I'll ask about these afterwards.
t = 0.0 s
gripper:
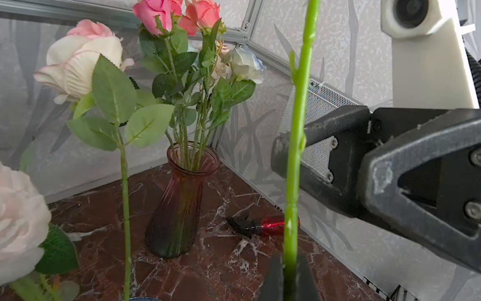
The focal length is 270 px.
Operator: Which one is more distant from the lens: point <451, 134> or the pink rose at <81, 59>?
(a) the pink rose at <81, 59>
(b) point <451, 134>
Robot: (a)
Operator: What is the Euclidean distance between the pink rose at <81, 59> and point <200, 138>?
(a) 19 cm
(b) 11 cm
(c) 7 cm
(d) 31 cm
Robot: (d)
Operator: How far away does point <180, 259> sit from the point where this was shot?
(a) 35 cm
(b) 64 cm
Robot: (b)
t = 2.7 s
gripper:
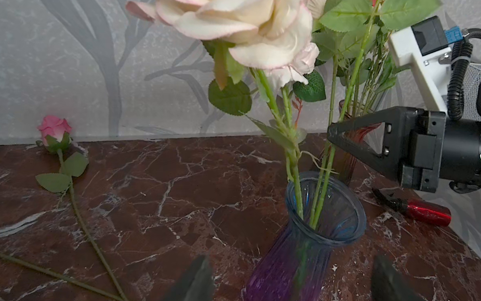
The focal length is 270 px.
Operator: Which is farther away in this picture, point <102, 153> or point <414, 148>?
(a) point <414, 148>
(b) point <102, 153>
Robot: (b)
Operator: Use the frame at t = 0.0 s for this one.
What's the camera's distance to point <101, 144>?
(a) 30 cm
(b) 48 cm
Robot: (a)
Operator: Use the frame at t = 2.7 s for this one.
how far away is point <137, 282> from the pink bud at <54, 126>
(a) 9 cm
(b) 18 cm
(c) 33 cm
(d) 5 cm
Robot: (c)
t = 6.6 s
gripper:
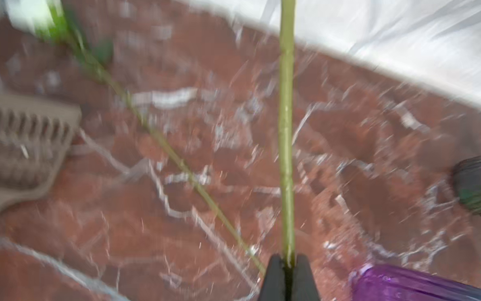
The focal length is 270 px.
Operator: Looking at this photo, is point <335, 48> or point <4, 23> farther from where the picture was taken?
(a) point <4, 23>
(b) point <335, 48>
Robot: (b)
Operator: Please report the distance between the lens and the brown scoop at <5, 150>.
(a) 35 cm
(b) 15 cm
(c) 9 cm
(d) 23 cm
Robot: (a)
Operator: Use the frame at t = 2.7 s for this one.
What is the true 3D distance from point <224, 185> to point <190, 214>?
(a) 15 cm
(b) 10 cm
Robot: (b)
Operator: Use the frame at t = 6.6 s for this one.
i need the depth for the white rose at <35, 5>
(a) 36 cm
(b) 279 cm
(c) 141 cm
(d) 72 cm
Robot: (a)
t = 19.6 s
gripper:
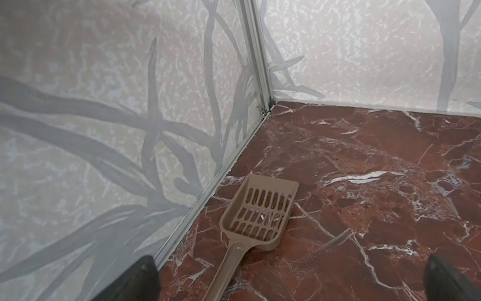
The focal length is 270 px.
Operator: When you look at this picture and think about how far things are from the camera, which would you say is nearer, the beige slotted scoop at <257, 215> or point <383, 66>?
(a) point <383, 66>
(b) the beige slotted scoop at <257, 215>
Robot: (b)
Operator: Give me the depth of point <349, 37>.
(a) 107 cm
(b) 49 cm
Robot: (b)
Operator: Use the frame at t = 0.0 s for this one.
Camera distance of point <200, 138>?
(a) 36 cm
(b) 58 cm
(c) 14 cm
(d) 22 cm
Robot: (b)
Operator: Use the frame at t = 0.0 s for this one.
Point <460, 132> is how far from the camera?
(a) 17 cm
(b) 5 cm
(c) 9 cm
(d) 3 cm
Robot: (c)
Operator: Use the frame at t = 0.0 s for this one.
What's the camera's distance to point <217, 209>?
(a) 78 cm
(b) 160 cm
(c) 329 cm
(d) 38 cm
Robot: (a)
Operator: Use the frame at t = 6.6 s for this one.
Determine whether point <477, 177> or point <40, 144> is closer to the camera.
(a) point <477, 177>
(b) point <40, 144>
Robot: (b)
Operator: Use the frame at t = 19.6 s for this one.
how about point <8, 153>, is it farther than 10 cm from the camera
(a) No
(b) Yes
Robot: (b)
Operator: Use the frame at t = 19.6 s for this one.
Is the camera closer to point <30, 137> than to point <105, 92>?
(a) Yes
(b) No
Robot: (a)
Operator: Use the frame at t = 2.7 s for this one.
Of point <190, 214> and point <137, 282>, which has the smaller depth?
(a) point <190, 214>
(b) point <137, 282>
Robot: (b)
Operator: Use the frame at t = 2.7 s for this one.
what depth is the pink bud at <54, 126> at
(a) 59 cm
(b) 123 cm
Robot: (a)
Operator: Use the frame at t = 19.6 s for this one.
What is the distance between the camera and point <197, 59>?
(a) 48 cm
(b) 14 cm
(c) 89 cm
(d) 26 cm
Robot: (a)
